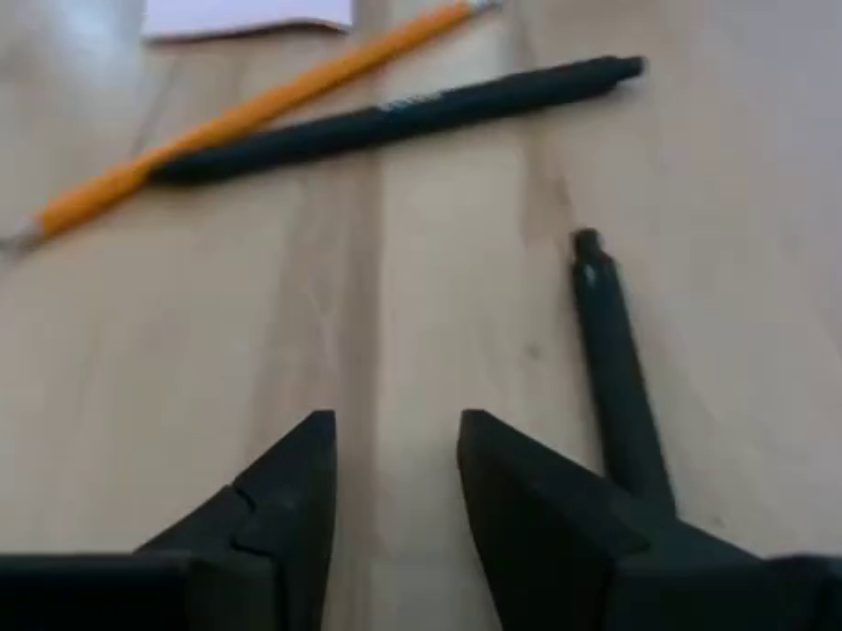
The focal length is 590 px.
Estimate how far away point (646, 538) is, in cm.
6.1
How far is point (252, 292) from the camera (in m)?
0.133
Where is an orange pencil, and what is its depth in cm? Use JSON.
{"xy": [83, 202], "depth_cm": 15.1}
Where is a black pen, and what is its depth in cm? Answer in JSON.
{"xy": [441, 110], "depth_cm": 15.9}
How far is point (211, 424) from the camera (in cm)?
11.4
